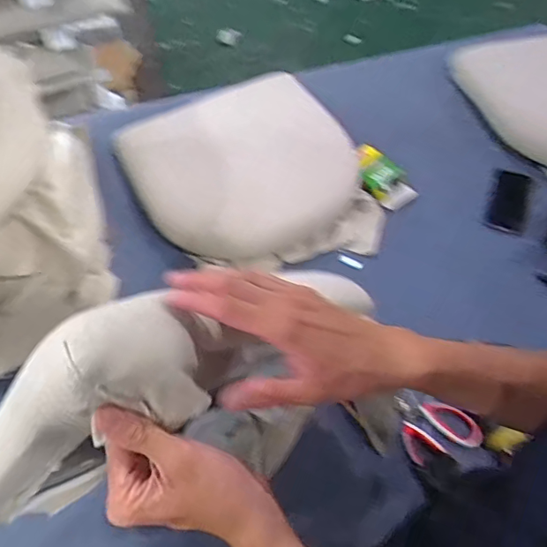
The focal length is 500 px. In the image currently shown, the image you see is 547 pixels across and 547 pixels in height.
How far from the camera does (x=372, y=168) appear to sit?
3.367ft

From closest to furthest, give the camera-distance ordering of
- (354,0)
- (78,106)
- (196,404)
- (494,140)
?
(196,404)
(494,140)
(78,106)
(354,0)

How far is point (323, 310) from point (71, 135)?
0.797m

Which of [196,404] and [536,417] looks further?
[536,417]

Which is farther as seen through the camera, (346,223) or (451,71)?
(451,71)

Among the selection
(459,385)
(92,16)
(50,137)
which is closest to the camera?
(459,385)

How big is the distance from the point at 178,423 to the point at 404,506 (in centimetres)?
52.0

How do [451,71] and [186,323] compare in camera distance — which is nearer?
[186,323]

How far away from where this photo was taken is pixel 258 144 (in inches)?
39.48

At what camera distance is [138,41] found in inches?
102.10

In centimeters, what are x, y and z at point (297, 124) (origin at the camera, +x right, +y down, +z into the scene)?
(5.1, -31.3, 105.0)

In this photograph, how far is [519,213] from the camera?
0.974m

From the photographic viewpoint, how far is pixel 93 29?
59.50 inches

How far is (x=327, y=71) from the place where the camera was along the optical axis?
1239mm

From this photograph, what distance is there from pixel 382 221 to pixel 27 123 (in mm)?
661

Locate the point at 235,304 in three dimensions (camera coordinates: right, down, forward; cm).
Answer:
(-2.7, 2.2, 34.8)

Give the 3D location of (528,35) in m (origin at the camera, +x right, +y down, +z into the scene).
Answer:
(0.591, -0.550, 1.152)

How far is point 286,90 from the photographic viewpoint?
1.102m

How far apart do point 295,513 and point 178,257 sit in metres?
0.495

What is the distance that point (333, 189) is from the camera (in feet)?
3.313

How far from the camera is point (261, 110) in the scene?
1.036 m

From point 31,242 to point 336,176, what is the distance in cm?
58.6

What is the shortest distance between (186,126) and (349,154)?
0.347 m
